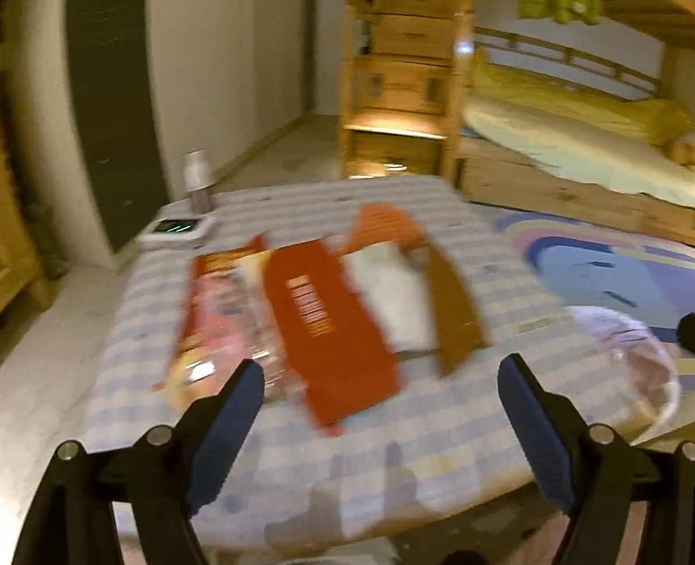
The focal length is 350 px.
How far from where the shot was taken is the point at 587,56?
1.81 metres

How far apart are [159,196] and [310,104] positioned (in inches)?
69.01

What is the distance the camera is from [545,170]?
121.6 cm

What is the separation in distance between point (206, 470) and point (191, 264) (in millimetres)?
296

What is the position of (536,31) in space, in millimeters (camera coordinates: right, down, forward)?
(1345, -1859, 1844)

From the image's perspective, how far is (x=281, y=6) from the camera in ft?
5.36

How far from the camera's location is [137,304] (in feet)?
1.05

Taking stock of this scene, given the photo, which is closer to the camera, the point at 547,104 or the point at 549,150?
the point at 549,150

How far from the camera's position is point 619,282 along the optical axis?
98.3 cm

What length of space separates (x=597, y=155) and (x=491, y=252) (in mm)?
1229

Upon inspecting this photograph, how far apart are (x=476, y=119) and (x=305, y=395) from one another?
1.30 m

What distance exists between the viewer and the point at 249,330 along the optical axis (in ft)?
0.79

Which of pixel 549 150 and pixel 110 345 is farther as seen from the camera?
pixel 549 150

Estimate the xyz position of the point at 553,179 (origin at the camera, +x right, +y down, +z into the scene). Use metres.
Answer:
(0.836, -0.424, 1.233)

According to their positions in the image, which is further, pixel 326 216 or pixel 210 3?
pixel 210 3

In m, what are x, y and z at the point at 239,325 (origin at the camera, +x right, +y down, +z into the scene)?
(-0.077, 0.030, 0.241)

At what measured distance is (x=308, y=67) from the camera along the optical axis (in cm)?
229.2

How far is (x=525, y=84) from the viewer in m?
1.83

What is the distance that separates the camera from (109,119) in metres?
0.84

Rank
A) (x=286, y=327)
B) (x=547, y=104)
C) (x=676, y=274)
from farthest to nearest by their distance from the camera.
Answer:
(x=547, y=104) → (x=676, y=274) → (x=286, y=327)

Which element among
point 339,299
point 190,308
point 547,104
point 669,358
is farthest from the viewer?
point 547,104

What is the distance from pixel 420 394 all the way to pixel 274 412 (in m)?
0.10

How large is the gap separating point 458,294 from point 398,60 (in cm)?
156.1
